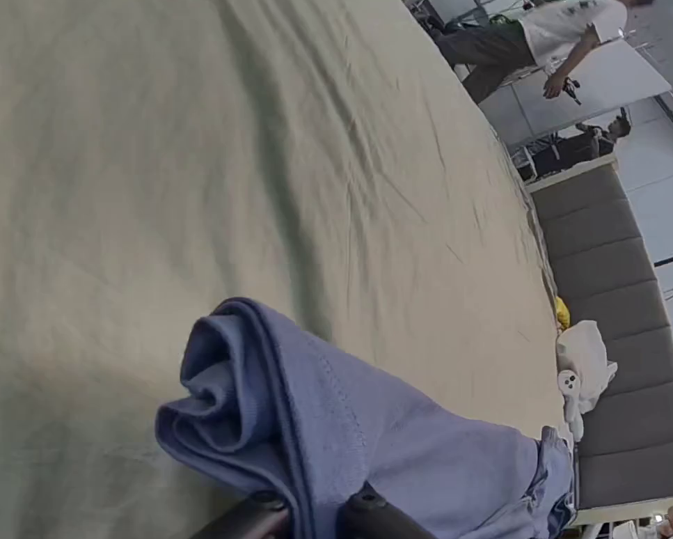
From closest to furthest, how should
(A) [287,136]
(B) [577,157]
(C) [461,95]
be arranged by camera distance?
(A) [287,136] → (C) [461,95] → (B) [577,157]

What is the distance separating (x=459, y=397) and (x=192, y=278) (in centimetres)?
27.2

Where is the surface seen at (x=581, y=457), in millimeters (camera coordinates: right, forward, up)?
(698, 885, -508)

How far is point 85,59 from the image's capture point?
0.141m

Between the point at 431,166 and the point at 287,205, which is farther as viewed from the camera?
the point at 431,166

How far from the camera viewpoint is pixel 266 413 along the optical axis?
94mm

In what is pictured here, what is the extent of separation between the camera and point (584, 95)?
255.6 cm

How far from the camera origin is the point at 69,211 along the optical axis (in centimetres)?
12.2

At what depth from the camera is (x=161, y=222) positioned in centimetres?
15.2

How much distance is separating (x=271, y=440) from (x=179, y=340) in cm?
6.8

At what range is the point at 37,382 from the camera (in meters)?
0.096

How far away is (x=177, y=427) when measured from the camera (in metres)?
0.099

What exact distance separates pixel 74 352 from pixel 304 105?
0.229m

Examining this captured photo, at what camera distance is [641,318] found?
3.097ft

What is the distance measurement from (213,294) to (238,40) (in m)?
0.184

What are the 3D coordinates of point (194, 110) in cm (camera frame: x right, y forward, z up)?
(-7.2, 18.7, 8.4)

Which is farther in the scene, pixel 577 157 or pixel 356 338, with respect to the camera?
pixel 577 157

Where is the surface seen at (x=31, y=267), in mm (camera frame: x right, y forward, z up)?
(-100, 105, 3)

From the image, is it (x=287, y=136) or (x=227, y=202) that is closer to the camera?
(x=227, y=202)

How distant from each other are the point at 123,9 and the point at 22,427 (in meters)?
0.207

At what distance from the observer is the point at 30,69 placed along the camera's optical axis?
11.8cm

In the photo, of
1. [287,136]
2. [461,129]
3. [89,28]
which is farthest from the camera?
[461,129]

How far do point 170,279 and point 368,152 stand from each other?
0.767 ft
